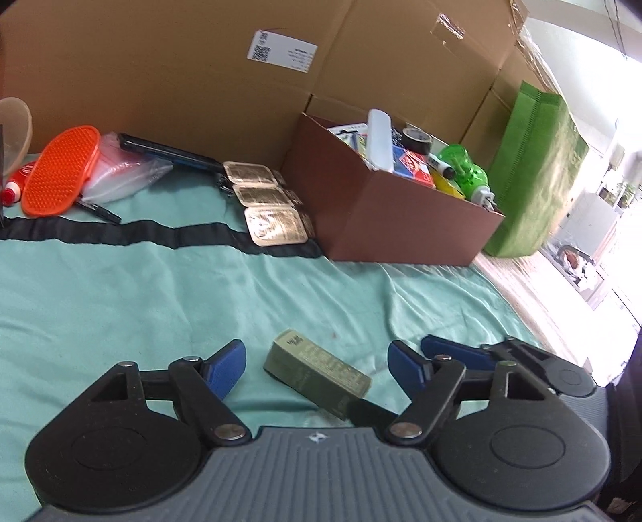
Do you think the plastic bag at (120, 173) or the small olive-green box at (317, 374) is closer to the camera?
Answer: small olive-green box
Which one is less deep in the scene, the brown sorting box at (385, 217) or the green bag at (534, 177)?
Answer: brown sorting box
